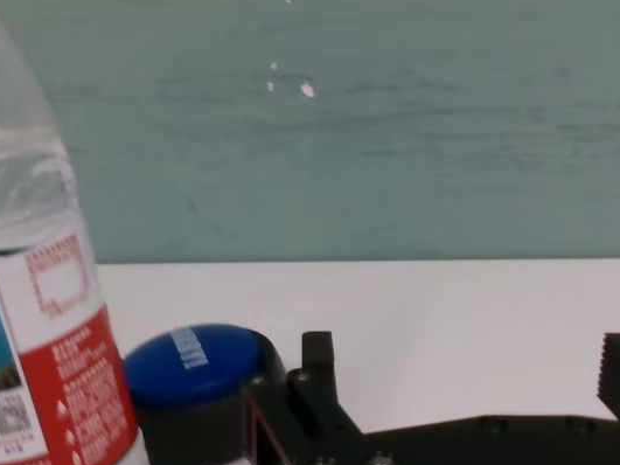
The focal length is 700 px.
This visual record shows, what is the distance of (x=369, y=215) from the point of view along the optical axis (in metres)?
0.49

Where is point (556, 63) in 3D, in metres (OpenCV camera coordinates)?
(0.145, -0.099, 0.425)

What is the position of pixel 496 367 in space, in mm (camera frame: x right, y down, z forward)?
(91, 66, 346)

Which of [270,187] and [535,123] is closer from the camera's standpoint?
[535,123]

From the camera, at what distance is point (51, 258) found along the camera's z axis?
21.5 centimetres

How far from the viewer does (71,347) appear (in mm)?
223

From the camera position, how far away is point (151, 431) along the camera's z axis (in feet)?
0.94

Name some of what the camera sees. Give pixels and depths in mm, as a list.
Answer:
- bottle (5, 307): 207 mm
- button (199, 365): 299 mm

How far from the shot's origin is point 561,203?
0.45 metres

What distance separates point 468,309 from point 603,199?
11.6 cm

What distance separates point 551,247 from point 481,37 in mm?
141

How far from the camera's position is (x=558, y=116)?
0.43 m

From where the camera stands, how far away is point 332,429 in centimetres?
12.1

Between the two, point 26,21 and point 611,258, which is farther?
point 26,21

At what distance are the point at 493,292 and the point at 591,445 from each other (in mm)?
316

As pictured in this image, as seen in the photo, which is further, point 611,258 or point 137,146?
point 137,146

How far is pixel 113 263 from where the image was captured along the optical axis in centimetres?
56.7

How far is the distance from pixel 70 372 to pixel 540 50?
32.9 centimetres
